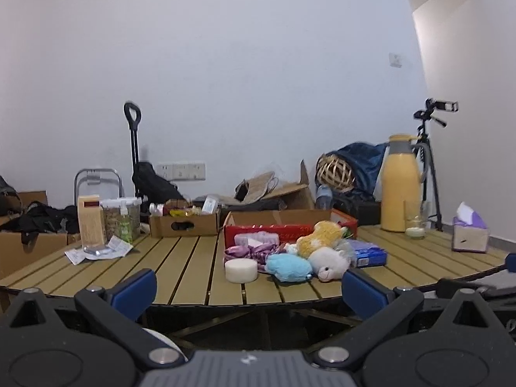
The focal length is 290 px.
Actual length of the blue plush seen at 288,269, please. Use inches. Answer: Based on the photo, the length of the blue plush seen at 288,269 is estimated at 3.3 in.
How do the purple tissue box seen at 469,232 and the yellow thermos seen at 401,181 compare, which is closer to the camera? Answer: The purple tissue box seen at 469,232 and the yellow thermos seen at 401,181 differ in depth, and the closer of them is the purple tissue box.
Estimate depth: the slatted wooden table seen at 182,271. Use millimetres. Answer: The z-distance from the camera to the slatted wooden table seen at 182,271 is 575 mm.
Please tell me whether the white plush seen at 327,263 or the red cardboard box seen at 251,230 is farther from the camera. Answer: Checking the white plush seen at 327,263 against the red cardboard box seen at 251,230, the farther from the camera turns out to be the red cardboard box.
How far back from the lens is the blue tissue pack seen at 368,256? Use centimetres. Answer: In this image, the depth of the blue tissue pack seen at 368,256 is roughly 55.2 cm.
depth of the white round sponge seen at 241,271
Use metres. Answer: From where the picture was taken, the white round sponge seen at 241,271 is about 0.506 m away.
